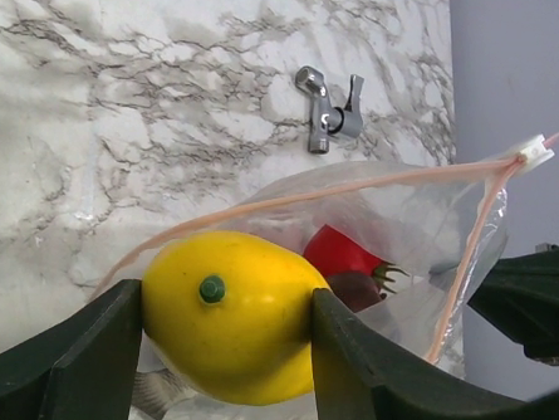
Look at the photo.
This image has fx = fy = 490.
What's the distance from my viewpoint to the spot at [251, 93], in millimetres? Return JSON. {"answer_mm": 448}
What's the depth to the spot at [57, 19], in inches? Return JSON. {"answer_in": 12.5}
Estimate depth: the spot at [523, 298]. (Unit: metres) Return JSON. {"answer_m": 0.286}
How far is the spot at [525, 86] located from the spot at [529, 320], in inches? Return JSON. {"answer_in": 22.3}
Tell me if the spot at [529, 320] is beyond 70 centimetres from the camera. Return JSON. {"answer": false}
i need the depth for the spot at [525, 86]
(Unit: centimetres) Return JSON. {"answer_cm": 75.7}
